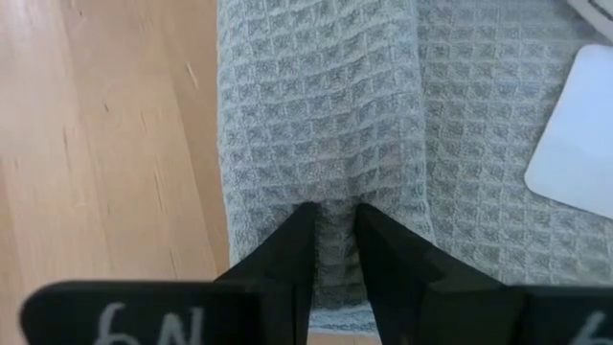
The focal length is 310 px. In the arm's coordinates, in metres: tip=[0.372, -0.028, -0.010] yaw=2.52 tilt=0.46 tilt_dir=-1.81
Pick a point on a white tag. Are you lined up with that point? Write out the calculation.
White tag: at (569, 173)
Going straight down, the gripper lands at: (335, 224)
Error right in the image ≈ 0.081 m
Error up in the image ≈ 0.017 m
Image right, in the arm's axes = (cos(yaw), sin(yaw)) = (cos(2.52), sin(2.52)) = (-0.813, 0.582)
Image up, in the arm's axes = (-sin(yaw), cos(yaw)) = (-0.582, -0.813)
Move = error right * image right + error up * image up = 0.081 * (-0.813, 0.582) + 0.017 * (-0.582, -0.813) = (-0.076, 0.033) m
Target = tip + move = (0.372, -0.028) + (-0.076, 0.033) = (0.296, 0.005) m
Length of the move = sqrt((-0.076)^2 + 0.033^2) = 0.083 m
Lined up (within 0.02 m)? 0.083 >= 0.02, so no
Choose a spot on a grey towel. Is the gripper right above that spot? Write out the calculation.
Grey towel: at (362, 80)
Going straight down, the gripper lands at: (335, 224)
Error right in the image ≈ 0.011 m
Error up in the image ≈ 0.048 m
Image right, in the arm's axes = (cos(yaw), sin(yaw)) = (cos(2.52), sin(2.52)) = (-0.813, 0.582)
Image up, in the arm's axes = (-sin(yaw), cos(yaw)) = (-0.582, -0.813)
Move = error right * image right + error up * image up = 0.011 * (-0.813, 0.582) + 0.048 * (-0.582, -0.813) = (-0.037, -0.033) m
Target = tip + move = (0.372, -0.028) + (-0.037, -0.033) = (0.335, -0.061) m
Length of the move = sqrt((-0.037)^2 + (-0.033)^2) = 0.050 m
Lined up (within 0.02 m)? 0.050 >= 0.02, so no
